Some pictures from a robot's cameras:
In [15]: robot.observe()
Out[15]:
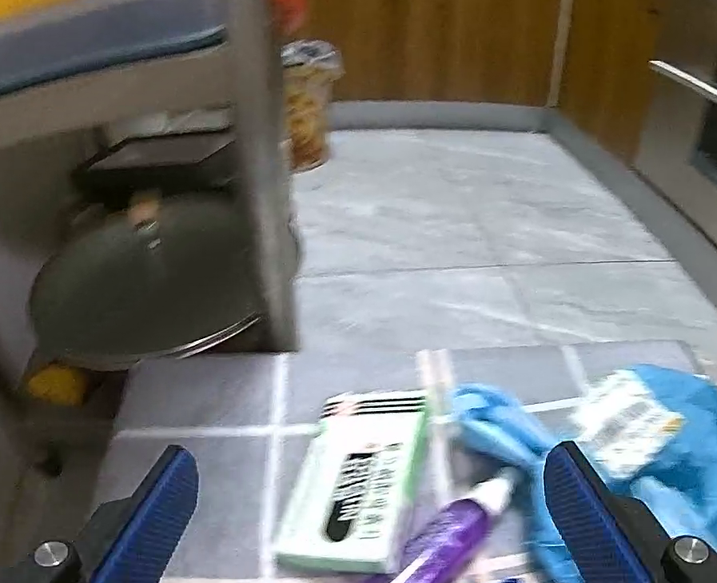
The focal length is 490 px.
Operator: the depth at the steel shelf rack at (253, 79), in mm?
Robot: About 298 millimetres.
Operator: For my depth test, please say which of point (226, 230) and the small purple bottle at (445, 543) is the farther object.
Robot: Point (226, 230).
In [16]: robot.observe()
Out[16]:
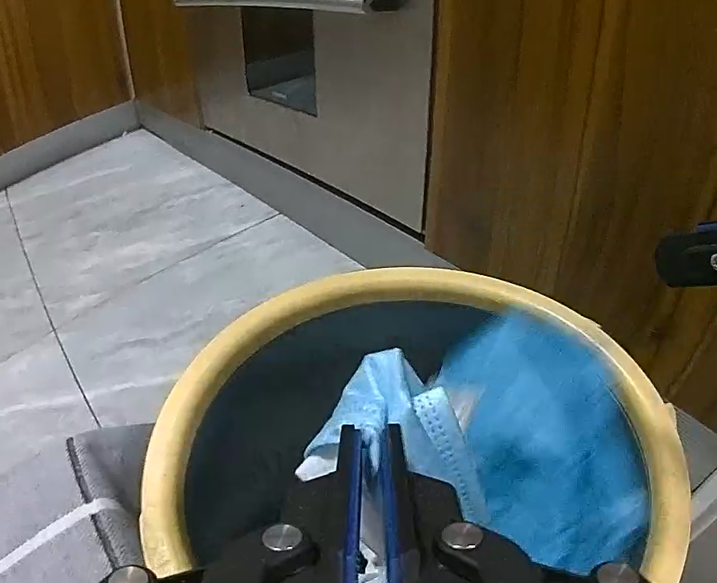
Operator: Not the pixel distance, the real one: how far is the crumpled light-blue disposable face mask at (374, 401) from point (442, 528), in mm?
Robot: About 54 millimetres.
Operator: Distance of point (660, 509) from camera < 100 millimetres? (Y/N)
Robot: N.
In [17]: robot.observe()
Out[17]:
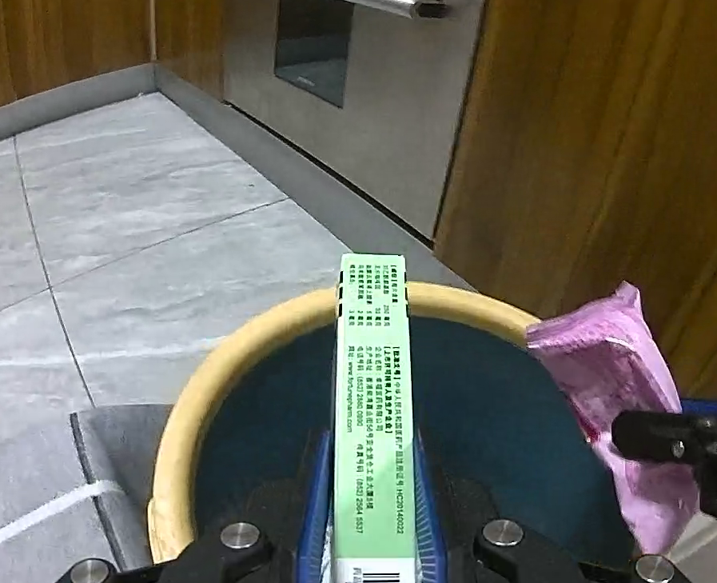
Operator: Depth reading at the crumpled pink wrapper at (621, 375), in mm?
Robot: About 166 millimetres.
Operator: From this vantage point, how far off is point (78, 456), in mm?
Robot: About 226 millimetres.
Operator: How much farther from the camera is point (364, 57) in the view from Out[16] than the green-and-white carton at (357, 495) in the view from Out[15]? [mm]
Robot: 270 millimetres.
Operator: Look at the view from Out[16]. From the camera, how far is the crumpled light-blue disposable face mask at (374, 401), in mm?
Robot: About 127 millimetres.
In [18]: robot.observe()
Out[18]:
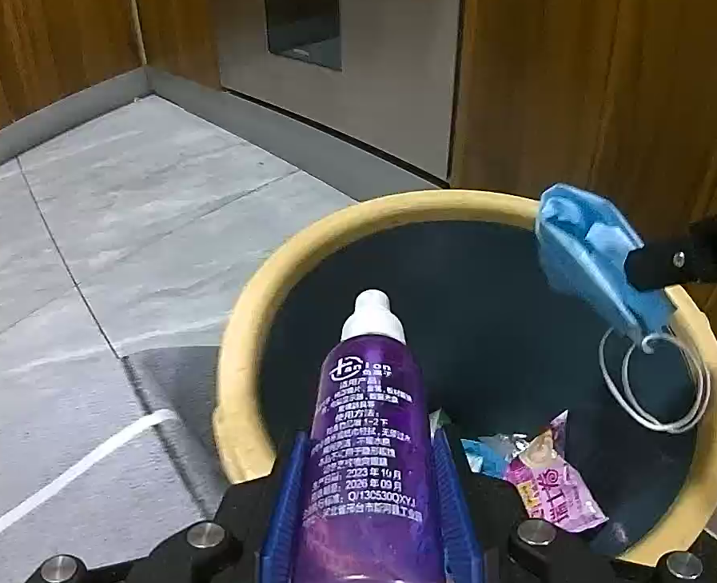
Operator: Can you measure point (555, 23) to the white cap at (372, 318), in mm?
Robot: About 402 millimetres.
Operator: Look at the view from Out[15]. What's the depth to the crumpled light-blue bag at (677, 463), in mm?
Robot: About 252 millimetres.
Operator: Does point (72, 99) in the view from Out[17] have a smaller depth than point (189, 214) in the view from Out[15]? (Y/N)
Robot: N.
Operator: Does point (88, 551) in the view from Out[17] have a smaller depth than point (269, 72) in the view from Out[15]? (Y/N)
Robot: Y.
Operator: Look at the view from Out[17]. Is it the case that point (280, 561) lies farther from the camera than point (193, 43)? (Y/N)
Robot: N.
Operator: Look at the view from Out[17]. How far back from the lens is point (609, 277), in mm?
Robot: About 425 millimetres.
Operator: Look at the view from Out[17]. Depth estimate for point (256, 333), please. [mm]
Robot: About 267 millimetres.
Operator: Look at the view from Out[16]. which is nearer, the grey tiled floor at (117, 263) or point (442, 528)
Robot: Point (442, 528).
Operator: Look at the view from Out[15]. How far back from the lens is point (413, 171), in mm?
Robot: About 1243 millimetres.
